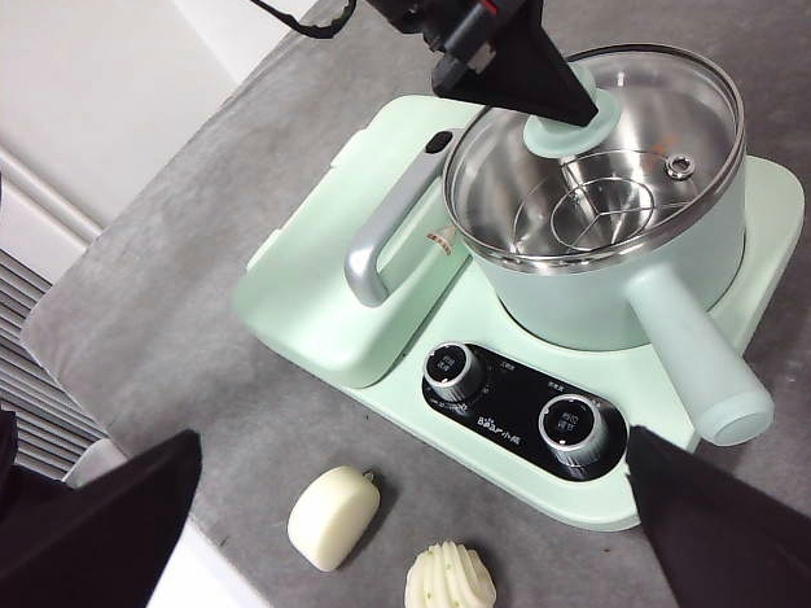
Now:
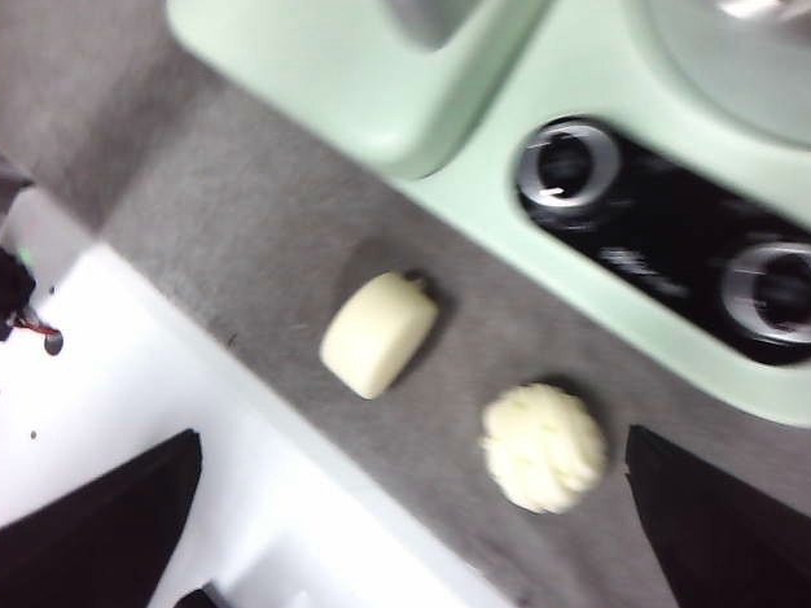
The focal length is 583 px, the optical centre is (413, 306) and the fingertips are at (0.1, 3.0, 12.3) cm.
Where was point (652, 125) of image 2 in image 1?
[504, 345]
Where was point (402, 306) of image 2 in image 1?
[349, 484]
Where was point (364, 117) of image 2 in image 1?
[333, 345]
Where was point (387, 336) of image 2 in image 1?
[337, 505]
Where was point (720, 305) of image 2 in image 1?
[541, 444]
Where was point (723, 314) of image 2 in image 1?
[543, 450]
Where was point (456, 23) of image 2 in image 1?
[392, 290]
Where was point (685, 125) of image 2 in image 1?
[522, 344]
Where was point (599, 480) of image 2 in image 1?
out of view
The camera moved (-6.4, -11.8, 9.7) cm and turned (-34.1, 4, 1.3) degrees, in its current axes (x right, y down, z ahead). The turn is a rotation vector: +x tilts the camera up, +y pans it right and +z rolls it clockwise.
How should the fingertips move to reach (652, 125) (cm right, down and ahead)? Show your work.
Match in image 1: (504, 345)
Lens distortion: small
Without the rotation = (504, 345) rotated by (34.1, -4, -1.3) degrees = (469, -35)
Parallax in x = 469 - 652 = -183 px
Pixels from centre = 469 - 413 = 56 px
Depth = (focal length * move right - pixels from centre * move ahead) / parallax = (583 * (-6.4) - 56 * 9.7) / (-183) = (-3731.2 - 543.2) / (-183) = -4274.4 / (-183) = 23.4 cm
Right of the camera = (x - centre x) * depth / focal length = (652 - 413) * 23.4 / 583 = 9.6 cm
Down from the camera = (y - centre y) * depth / focal length = (125 - 306) * 23.4 / 583 = -7.3 cm
From the fingertips = (right, down, depth) - fingertips = (9.6, -7.3, 23.4) - (0.1, 3.0, 12.3) = (9.5, -10.3, 11.1) cm
If I closed now, would that point be between the fingertips? no
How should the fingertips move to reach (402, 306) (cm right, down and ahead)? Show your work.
Match in image 1: (349, 484)
Lens distortion: small
Without the rotation = (349, 484) rotated by (34.1, -4, -1.3) degrees = (306, 128)
Parallax in y = 128 - 306 = -178 px
Pixels from centre = 128 - 306 = -178 px
Depth = (focal length * move down - pixels from centre * move ahead) / parallax = (583 * (-11.8) - (-178) * 9.7) / (-178) = (-6879.4 - (-1726.6)) / (-178) = -5152.8 / (-178) = 28.9 cm
Right of the camera = (x - centre x) * depth / focal length = (402 - 413) * 28.9 / 583 = -0.5 cm
Down from the camera = (y - centre y) * depth / focal length = (306 - 306) * 28.9 / 583 = 0.0 cm
From the fingertips = (right, down, depth) - fingertips = (-0.5, 0.0, 28.9) - (0.1, 3.0, 12.3) = (-0.6, -3.0, 16.6) cm
If I closed now, would that point be between the fingertips? no
